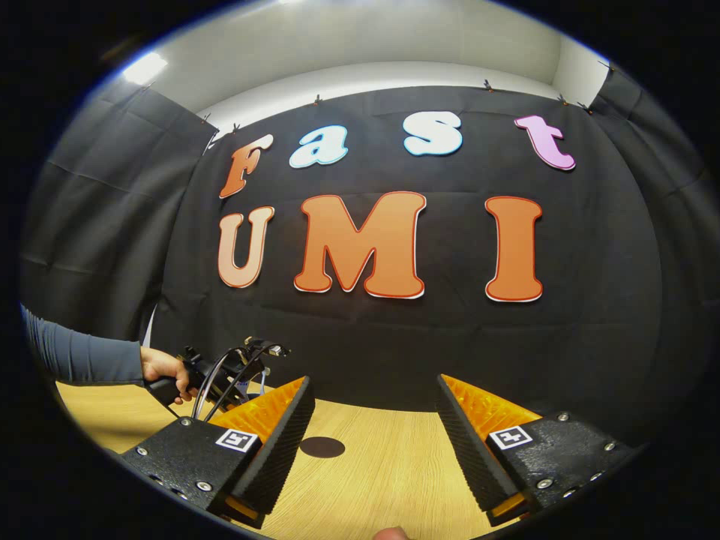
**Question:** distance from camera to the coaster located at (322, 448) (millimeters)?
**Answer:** Close to 347 millimeters.

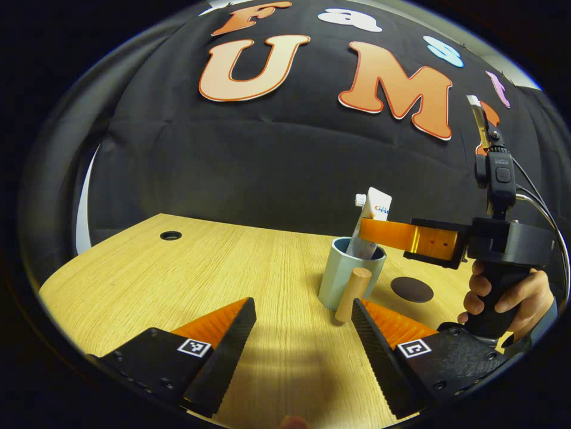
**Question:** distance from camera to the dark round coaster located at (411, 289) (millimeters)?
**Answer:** Close to 294 millimeters.

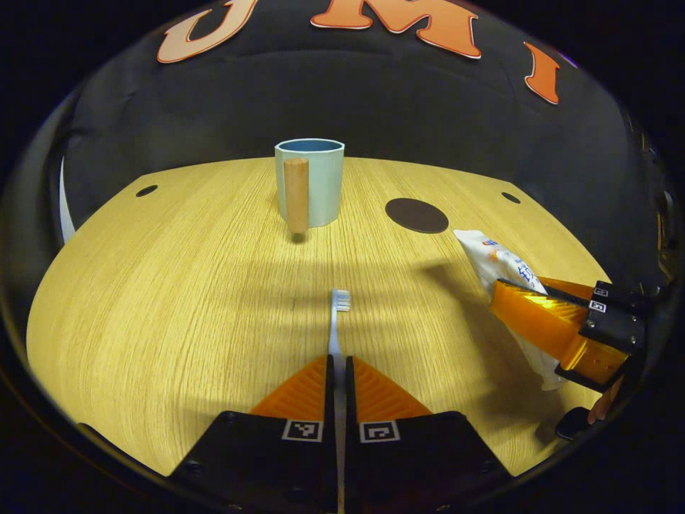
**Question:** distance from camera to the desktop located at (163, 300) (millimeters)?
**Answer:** Close to 176 millimeters.

